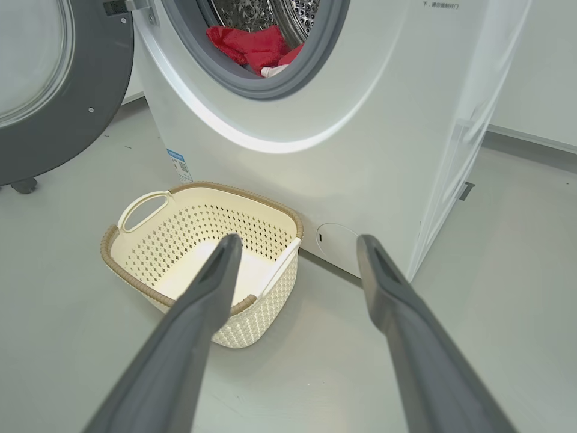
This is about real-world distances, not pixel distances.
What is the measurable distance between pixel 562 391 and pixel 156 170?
3.451ft

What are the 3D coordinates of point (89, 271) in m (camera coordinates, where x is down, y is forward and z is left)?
(0.118, 0.626, 0.428)

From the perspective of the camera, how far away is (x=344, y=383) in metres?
0.419

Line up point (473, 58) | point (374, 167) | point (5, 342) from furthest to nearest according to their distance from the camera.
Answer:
point (5, 342), point (374, 167), point (473, 58)

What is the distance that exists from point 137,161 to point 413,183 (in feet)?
3.023

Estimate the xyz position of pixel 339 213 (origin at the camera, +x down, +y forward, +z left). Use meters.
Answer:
(-0.005, 0.464, -0.078)

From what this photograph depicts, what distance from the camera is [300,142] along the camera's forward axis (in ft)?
1.445

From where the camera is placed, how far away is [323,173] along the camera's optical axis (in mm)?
437

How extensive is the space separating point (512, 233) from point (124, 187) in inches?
39.68

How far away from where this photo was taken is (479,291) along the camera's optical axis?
1.746ft

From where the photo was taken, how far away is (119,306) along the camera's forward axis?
55.2cm

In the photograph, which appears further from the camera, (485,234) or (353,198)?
(485,234)

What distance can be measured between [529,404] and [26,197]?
49.49 inches

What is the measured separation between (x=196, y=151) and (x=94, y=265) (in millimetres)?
340

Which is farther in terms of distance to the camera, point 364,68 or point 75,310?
point 75,310

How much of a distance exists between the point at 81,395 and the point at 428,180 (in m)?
0.575

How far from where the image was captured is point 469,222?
67.6 cm

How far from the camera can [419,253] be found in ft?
1.516

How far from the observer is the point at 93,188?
885 millimetres

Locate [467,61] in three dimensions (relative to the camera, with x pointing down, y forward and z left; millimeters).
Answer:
(-136, 269, -157)

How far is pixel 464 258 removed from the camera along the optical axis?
1.948 feet

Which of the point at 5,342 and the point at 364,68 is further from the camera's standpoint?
the point at 5,342

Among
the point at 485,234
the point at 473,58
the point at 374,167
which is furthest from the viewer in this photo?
the point at 485,234
